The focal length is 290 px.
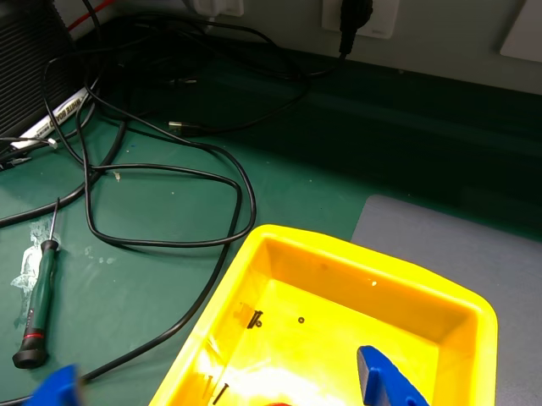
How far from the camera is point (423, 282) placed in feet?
0.59

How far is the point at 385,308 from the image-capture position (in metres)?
0.21

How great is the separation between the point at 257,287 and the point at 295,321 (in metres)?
0.04

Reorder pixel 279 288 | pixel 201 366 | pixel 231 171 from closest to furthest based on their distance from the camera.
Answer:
pixel 201 366, pixel 279 288, pixel 231 171

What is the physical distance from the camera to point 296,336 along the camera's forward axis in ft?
0.71

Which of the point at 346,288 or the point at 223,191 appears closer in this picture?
the point at 346,288

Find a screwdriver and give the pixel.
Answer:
(38, 297)

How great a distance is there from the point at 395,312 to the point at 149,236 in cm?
22.4

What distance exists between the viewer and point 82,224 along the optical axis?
11.92 inches

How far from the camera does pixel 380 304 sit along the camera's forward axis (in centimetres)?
20.6

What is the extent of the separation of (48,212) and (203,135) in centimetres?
18.8

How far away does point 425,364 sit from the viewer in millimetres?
199

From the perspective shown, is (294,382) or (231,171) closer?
(294,382)

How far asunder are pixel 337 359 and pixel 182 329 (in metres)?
0.12

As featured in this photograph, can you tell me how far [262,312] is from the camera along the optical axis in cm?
22.9

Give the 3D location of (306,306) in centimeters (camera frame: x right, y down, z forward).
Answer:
(2.9, 7.8, 23.0)

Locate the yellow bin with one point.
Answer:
(364,266)

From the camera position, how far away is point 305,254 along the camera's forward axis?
8.11 inches

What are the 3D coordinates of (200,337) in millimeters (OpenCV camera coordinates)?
(-39, 74, 168)
